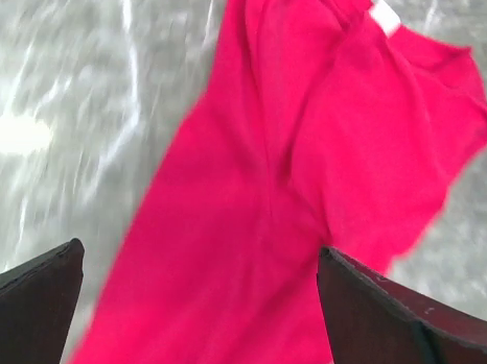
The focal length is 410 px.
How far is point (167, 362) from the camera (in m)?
0.31
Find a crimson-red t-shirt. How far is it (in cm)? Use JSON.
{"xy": [331, 129], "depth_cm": 33.2}
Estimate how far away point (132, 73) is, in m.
0.29
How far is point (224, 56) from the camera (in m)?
0.30
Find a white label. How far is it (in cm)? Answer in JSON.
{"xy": [381, 14], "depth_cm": 32.5}
